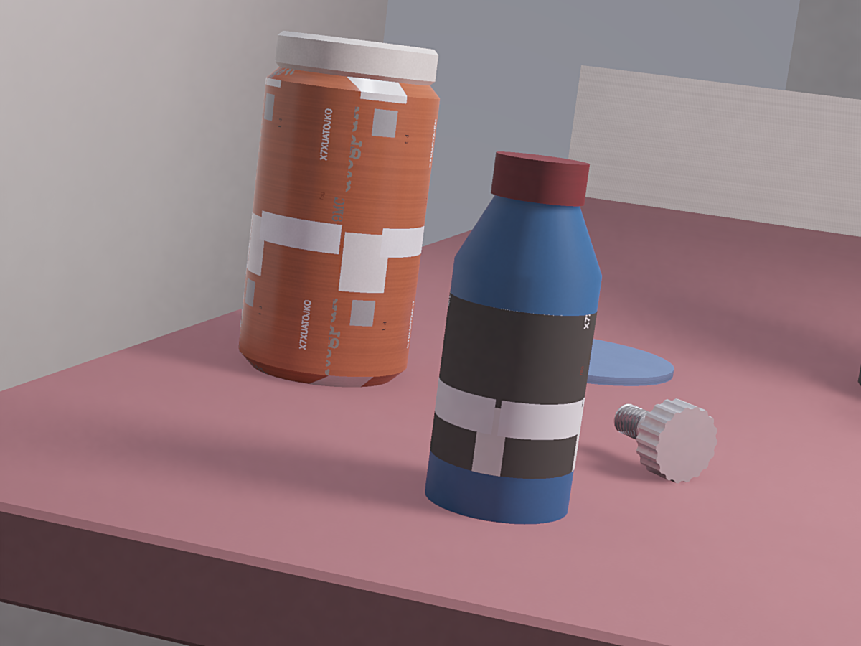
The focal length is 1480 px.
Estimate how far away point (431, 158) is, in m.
0.628
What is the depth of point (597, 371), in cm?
70.2
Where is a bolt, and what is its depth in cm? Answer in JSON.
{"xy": [670, 438], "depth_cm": 53.0}
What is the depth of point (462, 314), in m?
0.463
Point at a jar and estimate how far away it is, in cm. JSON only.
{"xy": [339, 210], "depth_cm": 60.1}
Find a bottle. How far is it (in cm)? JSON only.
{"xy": [516, 348], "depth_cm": 45.4}
